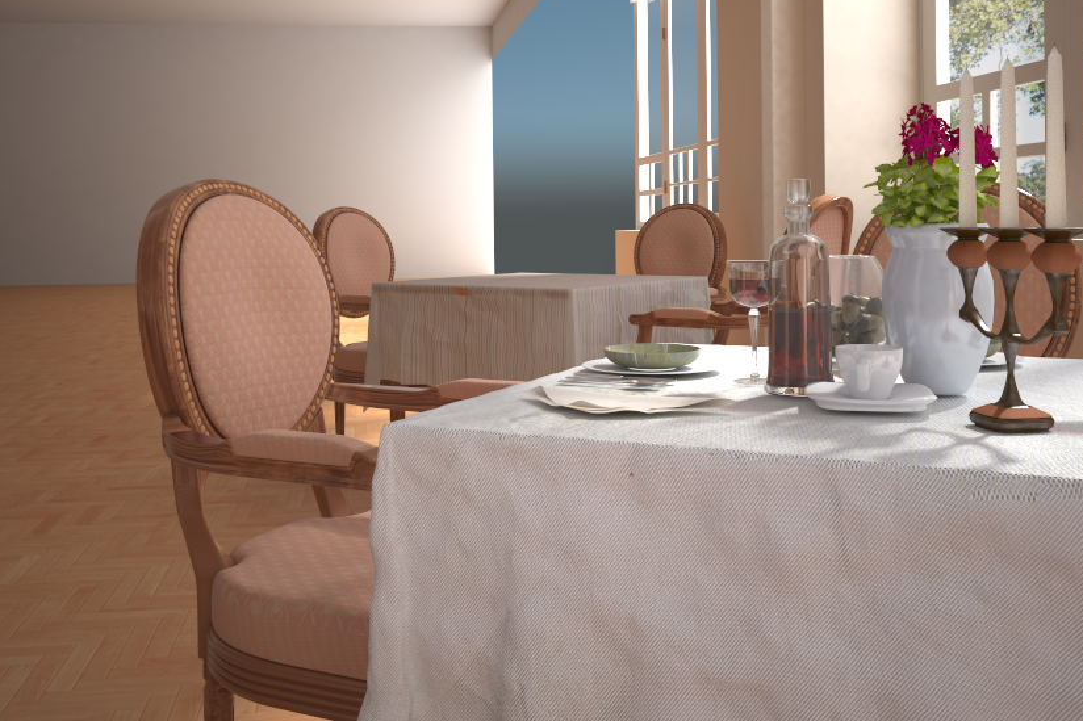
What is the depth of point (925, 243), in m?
1.139
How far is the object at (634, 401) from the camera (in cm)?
113.0
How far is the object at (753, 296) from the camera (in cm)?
129.7
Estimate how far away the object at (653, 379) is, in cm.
133.4
